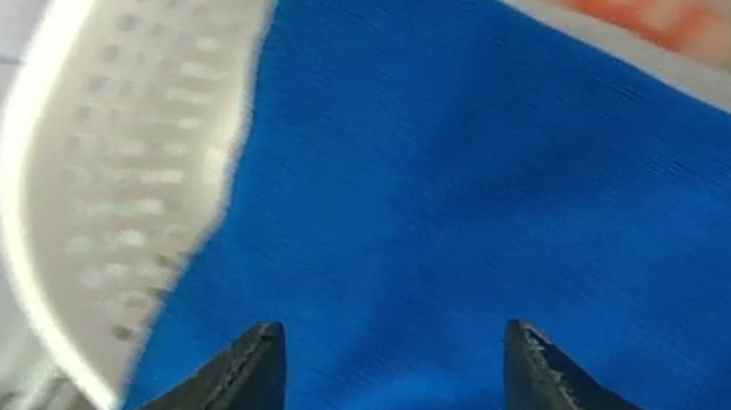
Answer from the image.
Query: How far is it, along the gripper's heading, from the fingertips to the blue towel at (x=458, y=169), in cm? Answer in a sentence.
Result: The approach-axis offset between the TCP and the blue towel at (x=458, y=169) is 6.8 centimetres.
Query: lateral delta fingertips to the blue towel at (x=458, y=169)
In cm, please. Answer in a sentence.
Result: For the fingers to line up with the blue towel at (x=458, y=169), the hand should shift 1.8 centimetres to the right.
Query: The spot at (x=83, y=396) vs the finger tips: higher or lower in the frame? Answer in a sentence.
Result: In the frame, the spot at (x=83, y=396) appears lower than the finger tips.
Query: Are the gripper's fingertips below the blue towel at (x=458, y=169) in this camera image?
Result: Yes.
